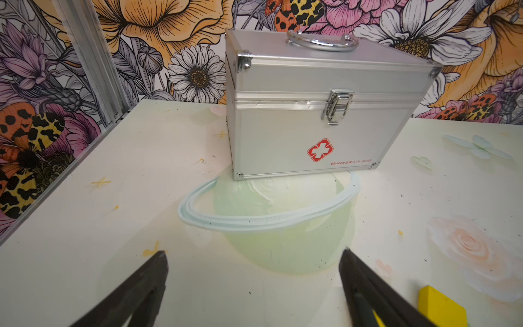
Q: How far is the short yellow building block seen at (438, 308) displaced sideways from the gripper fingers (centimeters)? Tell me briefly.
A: My estimate is 17.0 cm right.
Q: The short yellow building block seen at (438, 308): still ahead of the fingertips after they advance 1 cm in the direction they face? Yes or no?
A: Yes.
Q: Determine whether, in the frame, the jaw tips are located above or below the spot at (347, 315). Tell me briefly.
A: The jaw tips appear above the spot at (347, 315) in the frame.
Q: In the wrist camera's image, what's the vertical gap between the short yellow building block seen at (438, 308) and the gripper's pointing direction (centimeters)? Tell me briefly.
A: The short yellow building block seen at (438, 308) is 10.5 cm down.
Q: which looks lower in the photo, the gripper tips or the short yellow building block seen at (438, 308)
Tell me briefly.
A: The short yellow building block seen at (438, 308) is lower in the photo.
